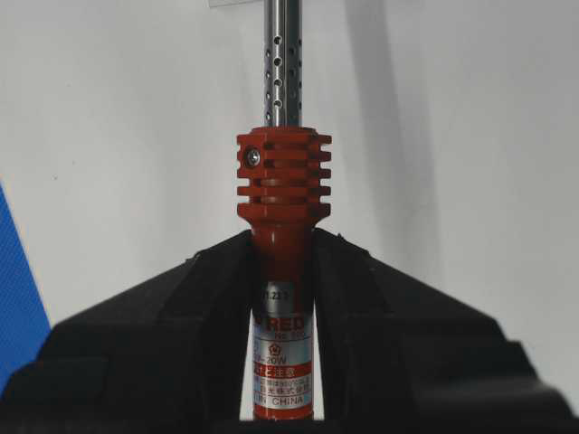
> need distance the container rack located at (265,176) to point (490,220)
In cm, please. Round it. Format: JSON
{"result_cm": null}
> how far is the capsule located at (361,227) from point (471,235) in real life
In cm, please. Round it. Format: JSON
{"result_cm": null}
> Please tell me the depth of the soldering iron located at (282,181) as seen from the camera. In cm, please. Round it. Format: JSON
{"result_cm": 15}
